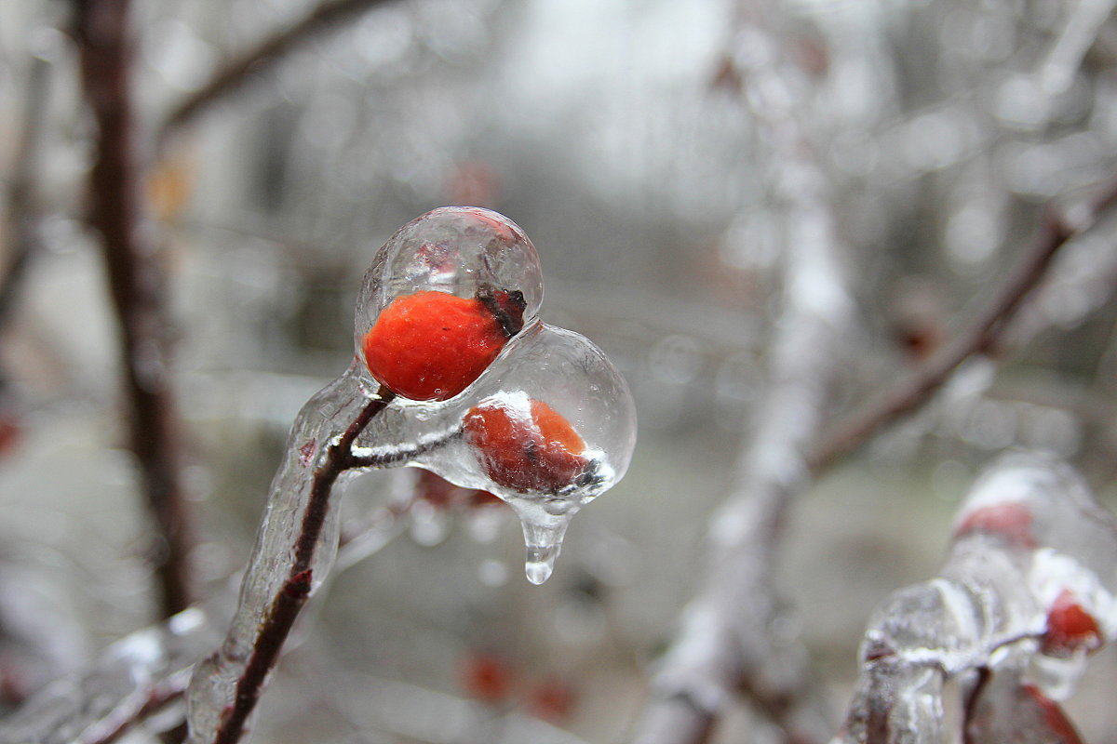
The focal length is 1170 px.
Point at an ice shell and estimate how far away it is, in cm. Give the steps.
Location: (568, 398)
Edge pixels: (530, 577), (587, 340)
Apparent size = √((587 - 530)² + (577 - 340)²) = 244 px
Actual size ≈ 1.8 cm
Depth = focal length · actual size / apparent size = 1170 · 1.8 / 244 = 8.6 cm
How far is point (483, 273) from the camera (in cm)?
8.4
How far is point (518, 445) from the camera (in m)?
0.085
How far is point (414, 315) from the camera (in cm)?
8.4
